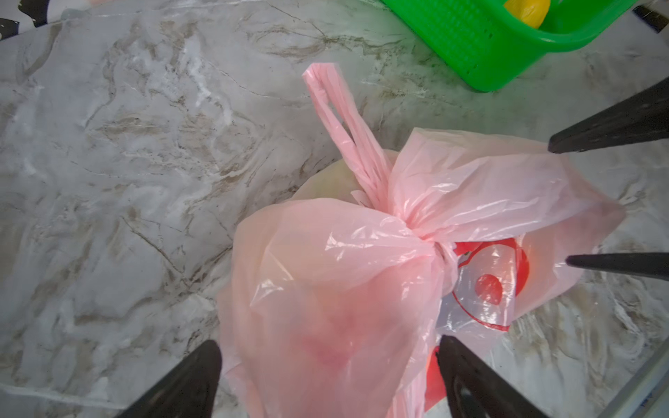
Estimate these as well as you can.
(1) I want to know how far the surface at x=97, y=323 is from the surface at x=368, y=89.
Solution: Roughly 38.2 cm in a straight line.
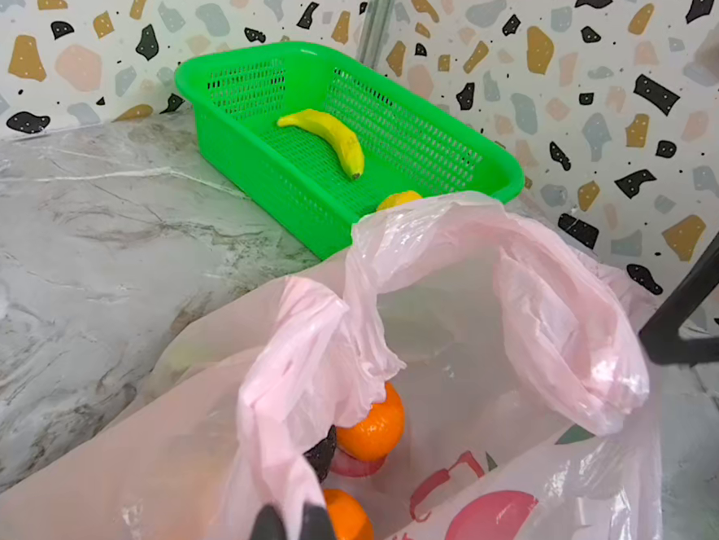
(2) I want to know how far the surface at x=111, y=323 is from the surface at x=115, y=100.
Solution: Roughly 36.6 cm in a straight line.
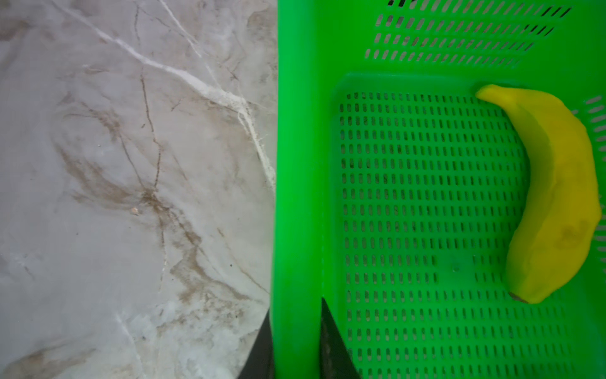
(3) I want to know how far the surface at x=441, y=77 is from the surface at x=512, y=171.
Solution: Roughly 9.0 cm in a straight line.
